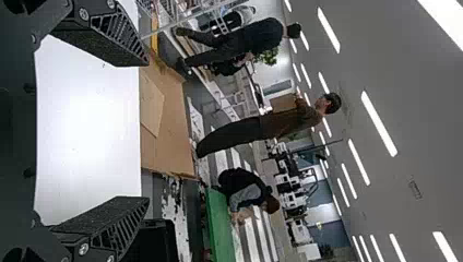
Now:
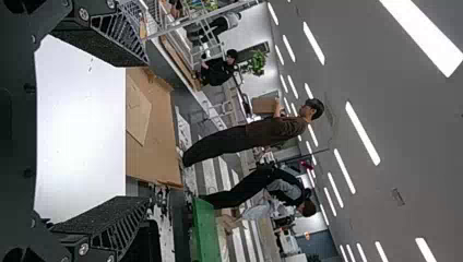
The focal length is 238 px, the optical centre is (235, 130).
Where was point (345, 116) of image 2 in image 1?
[360, 105]
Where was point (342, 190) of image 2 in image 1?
[356, 181]
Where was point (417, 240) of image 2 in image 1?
[435, 234]
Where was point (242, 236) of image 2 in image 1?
[255, 225]
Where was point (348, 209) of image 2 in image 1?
[362, 200]
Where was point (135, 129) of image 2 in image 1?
[150, 121]
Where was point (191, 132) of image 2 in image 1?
[204, 123]
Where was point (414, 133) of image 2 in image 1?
[435, 124]
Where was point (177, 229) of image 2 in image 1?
[190, 219]
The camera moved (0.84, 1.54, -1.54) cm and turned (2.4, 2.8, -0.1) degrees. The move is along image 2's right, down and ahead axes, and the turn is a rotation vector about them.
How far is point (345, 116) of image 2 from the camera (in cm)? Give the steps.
Same point in image 1: (360, 105)
Lens distortion: small
Without the rotation = (360, 105) rotated by (-2.4, -2.8, 0.1) degrees = (345, 116)
Shift in x = 345 − 345 = 0 px, too small to triangulate
Depth by eye ≈ 498.1 cm
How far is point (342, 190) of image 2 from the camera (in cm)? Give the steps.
Same point in image 1: (356, 181)
Lens distortion: small
Without the rotation = (356, 181) rotated by (-2.4, -2.8, 0.1) degrees = (343, 190)
Shift in x = 343 − 342 = 1 px, too small to triangulate
Depth by eye ≈ 729.1 cm
